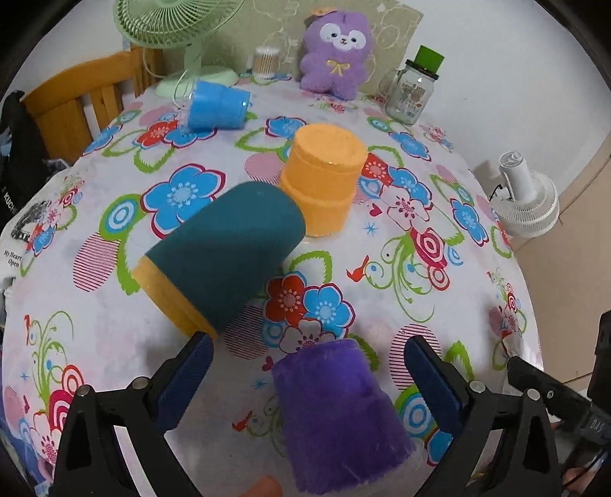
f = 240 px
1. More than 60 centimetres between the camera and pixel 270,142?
No
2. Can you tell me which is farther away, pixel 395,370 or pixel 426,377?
Pixel 395,370
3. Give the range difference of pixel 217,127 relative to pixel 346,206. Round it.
7 centimetres
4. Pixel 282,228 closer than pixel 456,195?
Yes
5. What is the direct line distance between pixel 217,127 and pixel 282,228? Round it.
21 centimetres
